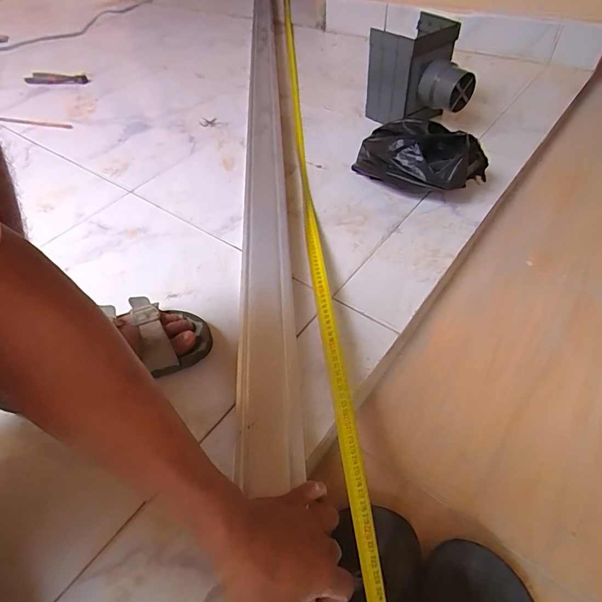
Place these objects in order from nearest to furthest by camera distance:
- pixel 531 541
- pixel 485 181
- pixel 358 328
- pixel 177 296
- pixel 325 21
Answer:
pixel 531 541 < pixel 358 328 < pixel 177 296 < pixel 485 181 < pixel 325 21

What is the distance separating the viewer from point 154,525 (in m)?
0.39

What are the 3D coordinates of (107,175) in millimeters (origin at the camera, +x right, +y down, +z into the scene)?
(-411, -266, 815)

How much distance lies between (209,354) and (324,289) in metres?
0.18

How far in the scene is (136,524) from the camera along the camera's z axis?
1.282 ft

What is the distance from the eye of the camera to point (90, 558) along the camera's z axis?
1.233 feet

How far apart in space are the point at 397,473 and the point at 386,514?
52 millimetres

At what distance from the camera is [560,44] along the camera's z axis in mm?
916

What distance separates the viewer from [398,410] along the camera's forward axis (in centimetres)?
47.7

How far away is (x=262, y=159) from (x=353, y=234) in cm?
24.4

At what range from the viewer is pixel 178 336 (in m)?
0.50

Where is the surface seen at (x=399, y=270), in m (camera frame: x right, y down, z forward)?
(0.147, -0.046, 0.574)

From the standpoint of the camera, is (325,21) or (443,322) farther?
(325,21)

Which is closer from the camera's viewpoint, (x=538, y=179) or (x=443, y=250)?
(x=443, y=250)

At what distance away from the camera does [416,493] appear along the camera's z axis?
42.0 cm

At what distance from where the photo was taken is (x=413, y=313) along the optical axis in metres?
0.53

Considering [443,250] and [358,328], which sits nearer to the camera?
[358,328]

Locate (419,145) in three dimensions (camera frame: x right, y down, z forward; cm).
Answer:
(19.8, -25.9, 64.0)

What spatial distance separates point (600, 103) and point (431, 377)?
0.81m

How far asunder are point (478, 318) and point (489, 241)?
171mm

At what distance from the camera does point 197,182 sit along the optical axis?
2.556 feet

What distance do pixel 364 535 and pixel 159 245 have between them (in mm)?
547

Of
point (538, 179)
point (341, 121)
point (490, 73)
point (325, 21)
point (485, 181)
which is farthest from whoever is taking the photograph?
point (325, 21)
